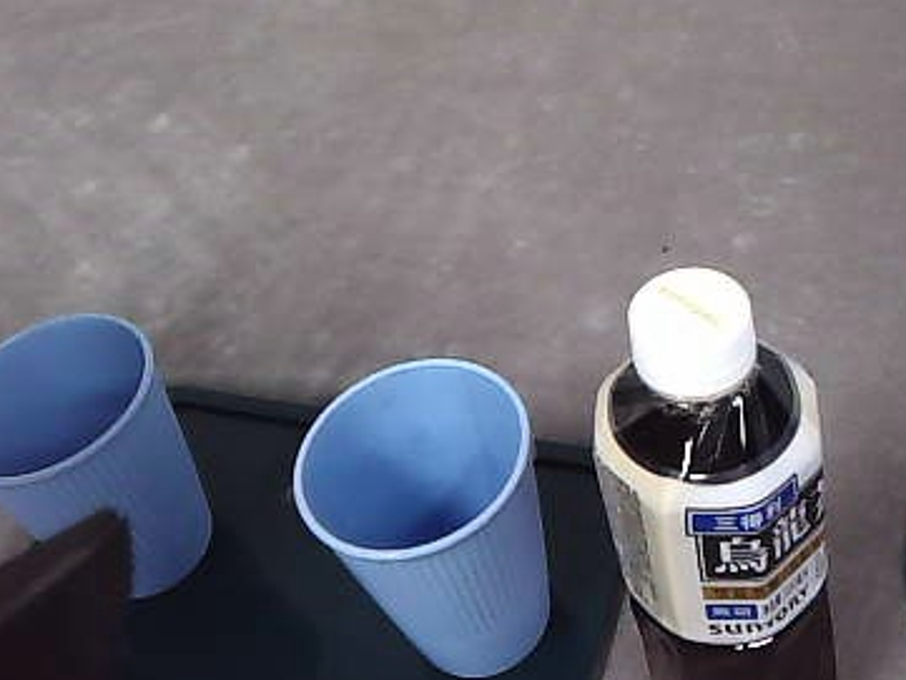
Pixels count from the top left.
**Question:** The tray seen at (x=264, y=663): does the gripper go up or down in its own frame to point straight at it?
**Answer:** To aim directly at the tray seen at (x=264, y=663), the end effector must shift, in its own frame, down.

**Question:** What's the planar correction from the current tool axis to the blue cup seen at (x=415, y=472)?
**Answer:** In gripper coordinates, pointing the fingers straight at the blue cup seen at (x=415, y=472) calls for a shift of 40 mm to the left and 162 mm down.

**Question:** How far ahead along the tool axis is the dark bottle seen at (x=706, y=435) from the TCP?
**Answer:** 145 mm along the approach axis.

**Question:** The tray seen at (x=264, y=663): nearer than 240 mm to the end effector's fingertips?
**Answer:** no

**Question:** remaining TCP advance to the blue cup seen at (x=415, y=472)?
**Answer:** 279 mm along the approach axis.

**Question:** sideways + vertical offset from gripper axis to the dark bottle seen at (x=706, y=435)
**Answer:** Go 47 mm to the right and 69 mm down.

